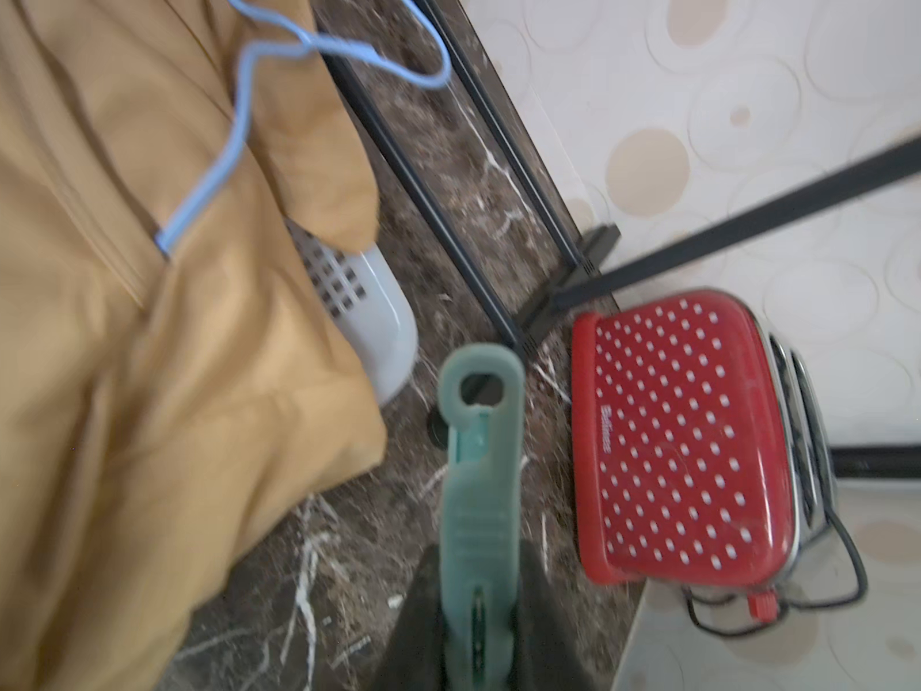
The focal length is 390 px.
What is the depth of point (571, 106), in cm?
51.9
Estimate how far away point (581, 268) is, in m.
0.465
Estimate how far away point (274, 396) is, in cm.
15.5
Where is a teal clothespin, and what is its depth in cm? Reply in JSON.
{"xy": [489, 548], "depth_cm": 7.1}
